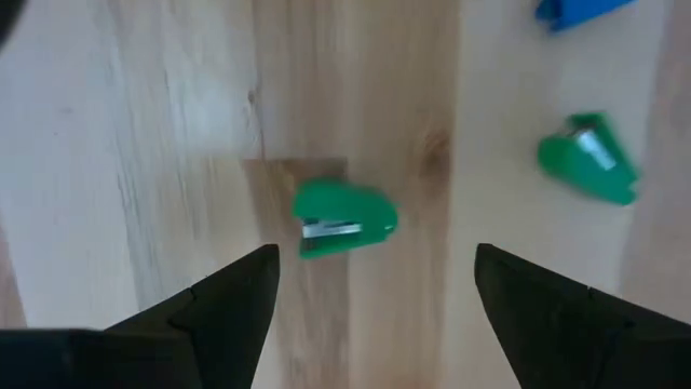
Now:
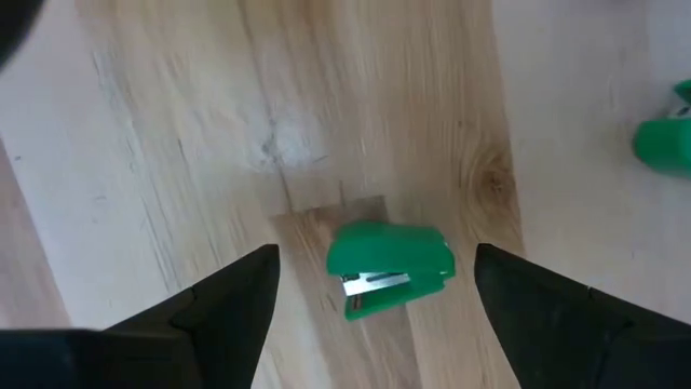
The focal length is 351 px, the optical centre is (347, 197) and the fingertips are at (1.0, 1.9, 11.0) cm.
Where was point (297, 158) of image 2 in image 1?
[277, 112]
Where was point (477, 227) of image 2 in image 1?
[416, 196]
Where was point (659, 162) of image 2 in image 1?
[552, 169]
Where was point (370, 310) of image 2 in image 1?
[319, 253]
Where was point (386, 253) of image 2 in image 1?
[345, 205]
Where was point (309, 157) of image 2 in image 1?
[288, 113]
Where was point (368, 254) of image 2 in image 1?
[330, 203]
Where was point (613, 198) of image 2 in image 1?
[519, 191]
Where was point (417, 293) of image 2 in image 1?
[362, 242]
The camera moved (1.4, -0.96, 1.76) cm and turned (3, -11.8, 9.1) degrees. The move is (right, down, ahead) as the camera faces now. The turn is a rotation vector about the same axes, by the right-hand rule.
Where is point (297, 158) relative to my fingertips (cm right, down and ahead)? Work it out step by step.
Same point in image 1: (277, 112)
Lens distortion: small
Without the rotation = (277, 112) rotated by (-3, 11.8, -9.1) degrees = (340, 139)
Parallax in x = 340 - 297 = 43 px
Pixels from centre = 340 - 347 = -7 px
Depth = (focal length * move right - pixels from centre * move ahead) / parallax = (351 * 1.4 - (-7) * 1.76) / 43 = (491.4 - (-12.32)) / 43 = 503.72 / 43 = 11.7 cm
Right of the camera = (x - centre x) * depth / focal length = (297 - 347) * 11.7 / 351 = -1.7 cm
Down from the camera = (y - centre y) * depth / focal length = (158 - 197) * 11.7 / 351 = -1.3 cm
From the fingertips = (right, down, depth) - fingertips = (-1.7, -1.3, 11.7) - (1.0, 1.9, 11.0) = (-2.7, -3.2, 0.7) cm
Is that point where the fingertips would close? no
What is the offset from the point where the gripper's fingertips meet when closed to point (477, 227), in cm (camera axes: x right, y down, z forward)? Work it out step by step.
Same point in image 1: (416, 196)
Lens distortion: small
Without the rotation = (416, 196) rotated by (-3, 11.8, -9.1) degrees = (496, 197)
Parallax in y = 197 - 227 = -30 px
Pixels from centre = 197 - 197 = 0 px
Depth = (focal length * move down - pixels from centre * move ahead) / parallax = (351 * (-0.96) - 0 * 1.76) / (-30) = (-336.96 - 0) / (-30) = -336.96 / (-30) = 11.2 cm
Right of the camera = (x - centre x) * depth / focal length = (477 - 347) * 11.2 / 351 = 4.1 cm
Down from the camera = (y - centre y) * depth / focal length = (227 - 197) * 11.2 / 351 = 1.0 cm
From the fingertips = (right, down, depth) - fingertips = (4.1, 1.0, 11.2) - (1.0, 1.9, 11.0) = (3.1, -0.9, 0.2) cm
Is that point where the fingertips would close? maybe
